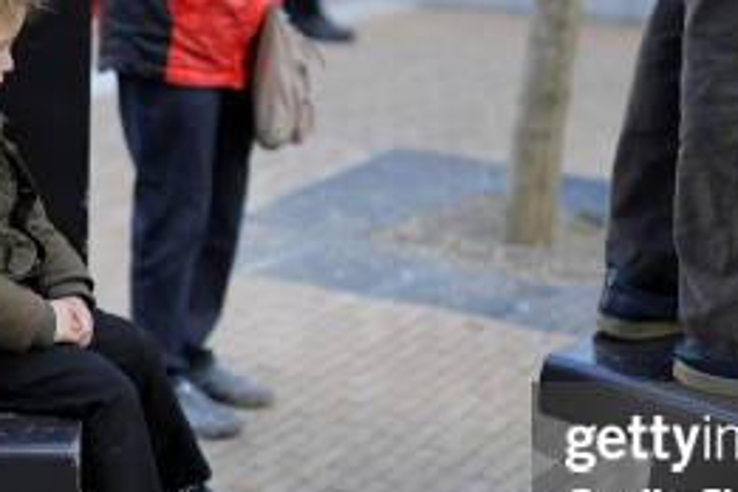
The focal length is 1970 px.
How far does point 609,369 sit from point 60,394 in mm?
1005

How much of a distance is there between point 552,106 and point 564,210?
0.60m

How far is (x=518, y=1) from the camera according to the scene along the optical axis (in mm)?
11785

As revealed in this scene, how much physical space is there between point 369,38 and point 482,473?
20.2ft

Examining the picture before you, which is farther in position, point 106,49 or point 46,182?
point 106,49

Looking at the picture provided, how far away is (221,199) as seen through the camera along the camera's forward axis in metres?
4.97

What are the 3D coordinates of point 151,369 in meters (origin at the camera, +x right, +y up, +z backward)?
(-0.38, -0.21, -3.44)

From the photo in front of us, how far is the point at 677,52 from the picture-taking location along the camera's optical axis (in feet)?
11.8

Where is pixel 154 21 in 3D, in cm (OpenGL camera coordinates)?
(-50, 52, -457)

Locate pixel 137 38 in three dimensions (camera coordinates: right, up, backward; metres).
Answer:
(-0.54, 0.48, -4.58)

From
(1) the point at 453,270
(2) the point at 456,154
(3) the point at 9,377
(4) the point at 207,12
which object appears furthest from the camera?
(2) the point at 456,154

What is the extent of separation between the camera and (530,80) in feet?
22.2

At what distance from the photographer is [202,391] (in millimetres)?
5044

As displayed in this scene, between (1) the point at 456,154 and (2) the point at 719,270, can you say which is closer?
(2) the point at 719,270

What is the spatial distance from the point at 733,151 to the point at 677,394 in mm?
452

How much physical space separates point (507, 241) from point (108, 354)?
3509mm

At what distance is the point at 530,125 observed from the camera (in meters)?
6.72

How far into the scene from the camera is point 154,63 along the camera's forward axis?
4583 millimetres

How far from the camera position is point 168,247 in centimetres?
471

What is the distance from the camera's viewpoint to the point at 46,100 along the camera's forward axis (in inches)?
136

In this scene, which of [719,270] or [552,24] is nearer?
[719,270]

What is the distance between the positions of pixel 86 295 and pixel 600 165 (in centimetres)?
485

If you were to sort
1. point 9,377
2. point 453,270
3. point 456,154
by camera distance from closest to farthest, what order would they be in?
point 9,377
point 453,270
point 456,154
